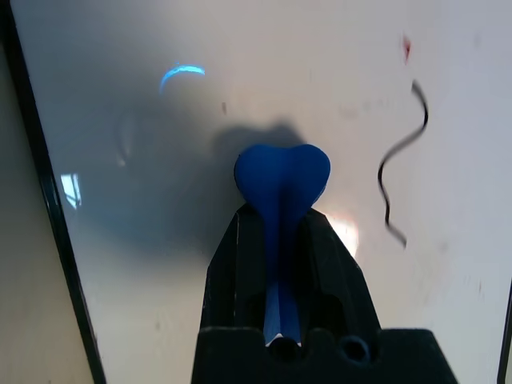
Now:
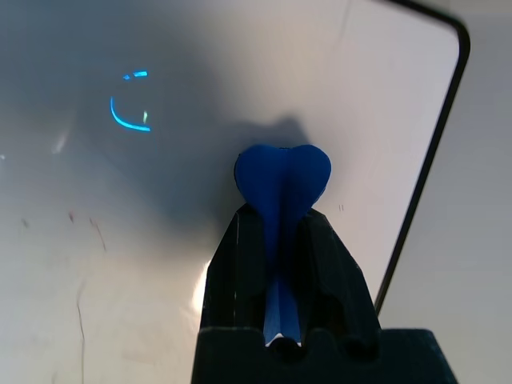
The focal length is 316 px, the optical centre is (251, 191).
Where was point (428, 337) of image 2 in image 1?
on the gripper
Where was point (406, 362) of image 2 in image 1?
on the gripper
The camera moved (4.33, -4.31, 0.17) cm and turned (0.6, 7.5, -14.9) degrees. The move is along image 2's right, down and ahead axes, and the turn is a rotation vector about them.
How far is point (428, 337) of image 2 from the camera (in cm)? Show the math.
Same point in image 1: it moves with the camera, so can't triangulate
Depth ≈ 6.4 cm
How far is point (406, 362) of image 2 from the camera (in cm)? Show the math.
Same point in image 1: it moves with the camera, so can't triangulate
Depth ≈ 6.0 cm
